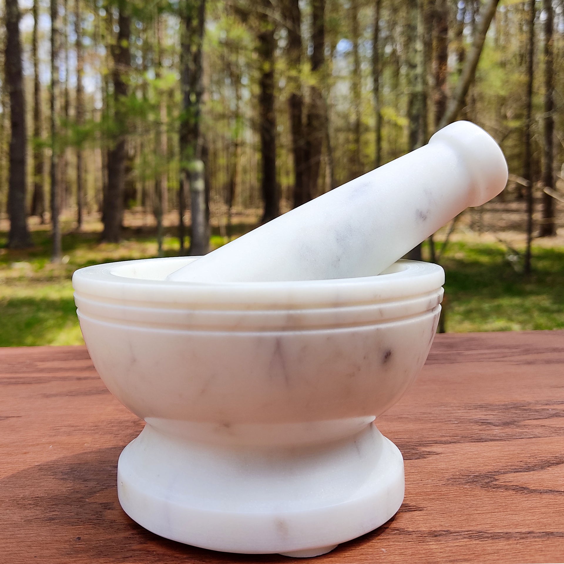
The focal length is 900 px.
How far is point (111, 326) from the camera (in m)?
0.278
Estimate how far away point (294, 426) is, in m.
0.278
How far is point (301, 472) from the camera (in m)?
0.292
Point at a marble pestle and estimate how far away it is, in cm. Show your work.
Position in the image: (365, 217)
Edge pixels: (170, 279), (503, 158)
Apparent span = sqrt((503 - 170)^2 + (279 - 158)^2) = 354 px
Physical span: about 12.9 cm
Distance = focal length * physical span / apparent span = 900 * 12.9 / 354 = 32.8 cm
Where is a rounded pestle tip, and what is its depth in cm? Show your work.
Position in the image: (477, 158)
Edge pixels: (454, 121), (498, 192)
Apparent span = sqrt((498 - 454)^2 + (192 - 121)^2) = 84 px
Physical span: about 3.2 cm
Distance = focal length * physical span / apparent span = 900 * 3.2 / 84 = 34.3 cm
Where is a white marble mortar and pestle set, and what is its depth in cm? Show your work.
Position in the image: (282, 358)
Edge pixels: (144, 524), (475, 128)
Apparent span = sqrt((475 - 144)^2 + (524 - 128)^2) = 516 px
Physical span: about 16.4 cm
Distance = focal length * physical span / apparent span = 900 * 16.4 / 516 = 28.6 cm
